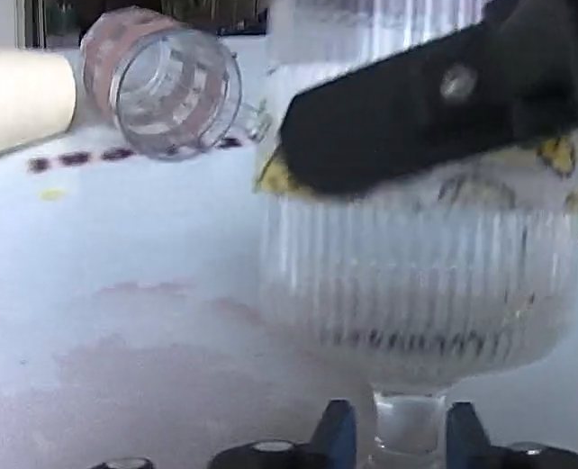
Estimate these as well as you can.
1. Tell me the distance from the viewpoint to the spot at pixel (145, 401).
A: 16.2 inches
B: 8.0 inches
B
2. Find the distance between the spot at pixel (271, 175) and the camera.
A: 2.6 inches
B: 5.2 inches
B
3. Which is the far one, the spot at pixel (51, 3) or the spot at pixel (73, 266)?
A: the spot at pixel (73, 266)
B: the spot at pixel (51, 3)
B
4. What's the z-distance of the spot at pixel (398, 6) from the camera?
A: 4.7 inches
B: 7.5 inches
A
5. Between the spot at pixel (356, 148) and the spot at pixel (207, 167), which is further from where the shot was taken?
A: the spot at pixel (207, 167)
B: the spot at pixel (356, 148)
A
